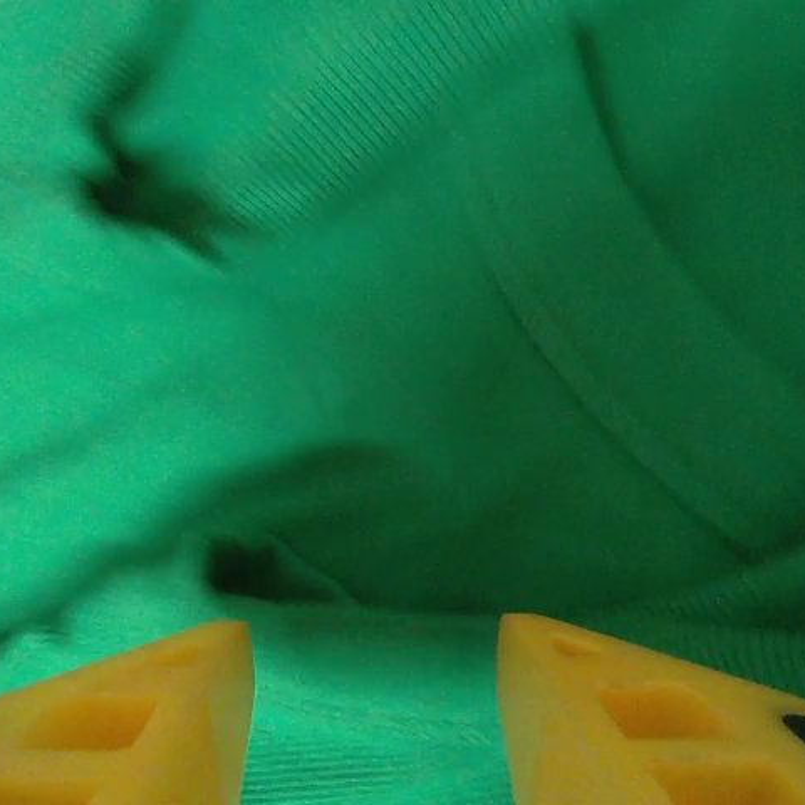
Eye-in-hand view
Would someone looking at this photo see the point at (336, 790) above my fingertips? no
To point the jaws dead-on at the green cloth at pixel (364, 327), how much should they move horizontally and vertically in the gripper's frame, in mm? 1mm left; 31mm up
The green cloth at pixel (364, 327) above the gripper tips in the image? yes
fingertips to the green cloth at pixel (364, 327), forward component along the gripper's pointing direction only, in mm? about 48mm
